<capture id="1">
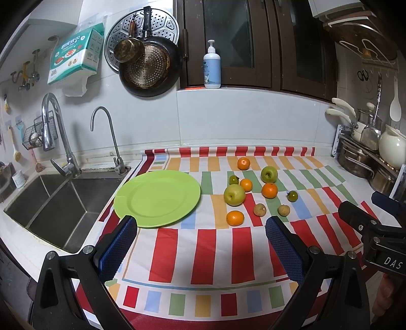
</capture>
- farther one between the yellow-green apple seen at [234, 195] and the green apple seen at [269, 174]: the green apple
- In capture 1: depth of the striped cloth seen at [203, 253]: 24.5 cm
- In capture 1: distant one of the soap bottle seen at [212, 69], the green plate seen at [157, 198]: the soap bottle
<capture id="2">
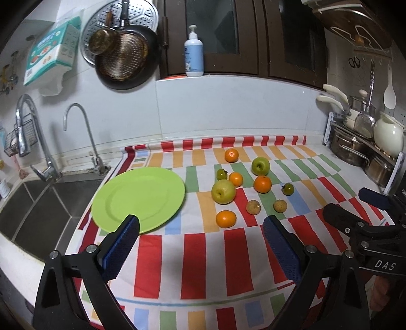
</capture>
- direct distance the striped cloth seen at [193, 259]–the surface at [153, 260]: 6.4 cm
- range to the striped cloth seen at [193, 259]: 21.3 cm
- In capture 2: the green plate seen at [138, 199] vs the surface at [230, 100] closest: the green plate seen at [138, 199]
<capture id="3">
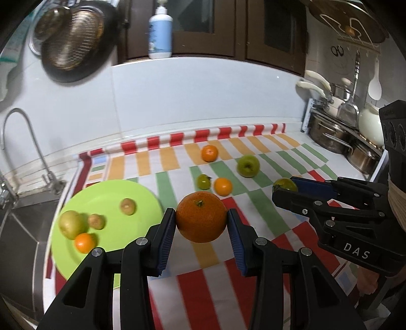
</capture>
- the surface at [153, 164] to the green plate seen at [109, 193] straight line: 13.2 cm
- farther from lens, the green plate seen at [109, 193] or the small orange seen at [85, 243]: the green plate
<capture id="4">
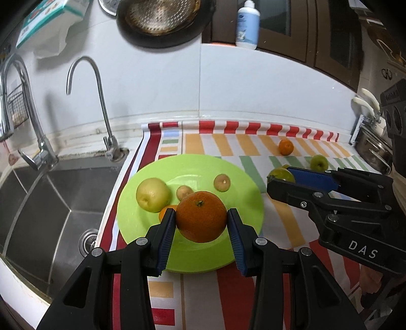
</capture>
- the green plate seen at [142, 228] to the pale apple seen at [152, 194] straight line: 5.0 cm
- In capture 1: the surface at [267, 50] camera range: 43.7 cm
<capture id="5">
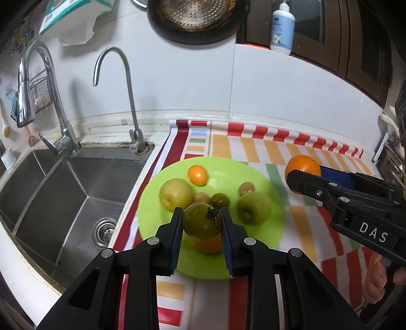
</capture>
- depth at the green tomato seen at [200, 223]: 9.8 cm
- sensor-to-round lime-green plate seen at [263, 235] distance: 19.0 cm
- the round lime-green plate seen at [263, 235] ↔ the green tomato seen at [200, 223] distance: 13.7 cm
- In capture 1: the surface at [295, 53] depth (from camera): 42.3 cm
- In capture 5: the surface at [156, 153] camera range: 35.1 cm
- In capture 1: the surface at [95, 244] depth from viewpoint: 24.7 cm
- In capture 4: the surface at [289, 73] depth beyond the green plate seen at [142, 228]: 13.8 cm
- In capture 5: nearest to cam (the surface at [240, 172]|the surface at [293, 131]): the surface at [240, 172]
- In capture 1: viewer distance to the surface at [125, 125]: 54.1 cm
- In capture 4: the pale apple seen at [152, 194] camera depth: 19.9 cm
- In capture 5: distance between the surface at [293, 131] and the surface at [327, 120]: 14.2 cm
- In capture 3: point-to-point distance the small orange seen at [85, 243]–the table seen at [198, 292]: 17.1 cm
